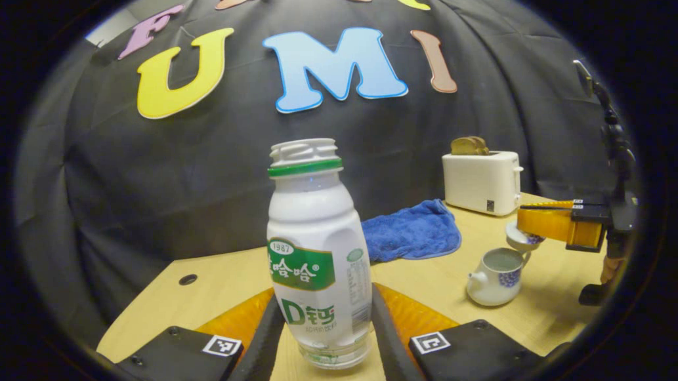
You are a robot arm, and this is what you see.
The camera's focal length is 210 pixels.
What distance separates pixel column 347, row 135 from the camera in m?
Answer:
0.526 m.
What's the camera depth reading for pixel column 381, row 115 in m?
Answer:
0.538 m.
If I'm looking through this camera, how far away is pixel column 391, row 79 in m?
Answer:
0.528 m.
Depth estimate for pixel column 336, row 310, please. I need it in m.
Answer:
0.094 m.
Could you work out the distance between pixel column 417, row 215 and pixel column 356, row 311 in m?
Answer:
0.425 m.
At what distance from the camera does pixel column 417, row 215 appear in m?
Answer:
0.486 m.
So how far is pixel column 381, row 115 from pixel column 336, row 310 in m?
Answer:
0.556 m.
